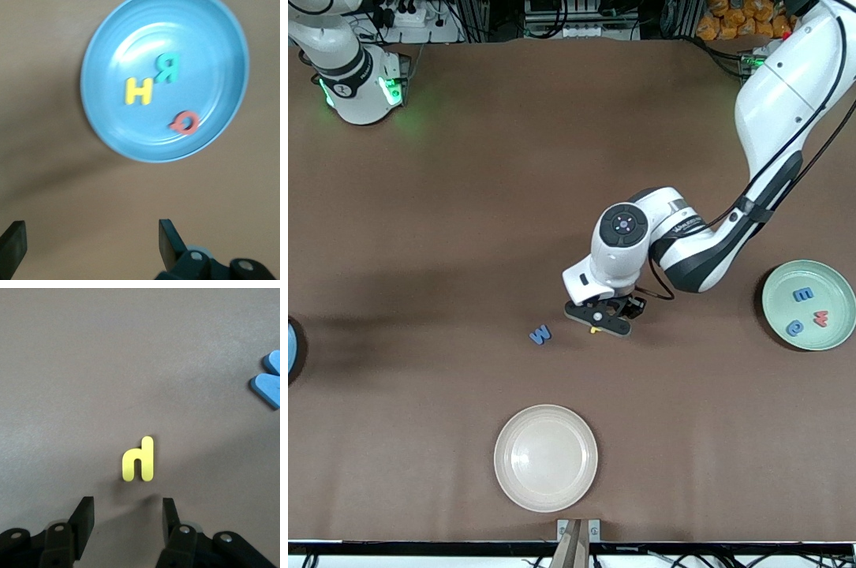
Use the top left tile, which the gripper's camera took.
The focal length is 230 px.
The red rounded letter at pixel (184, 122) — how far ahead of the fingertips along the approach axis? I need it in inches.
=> 5.6 in
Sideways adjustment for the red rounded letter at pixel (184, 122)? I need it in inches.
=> 4.5 in right
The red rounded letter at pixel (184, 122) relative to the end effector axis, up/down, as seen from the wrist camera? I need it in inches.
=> 2.7 in up
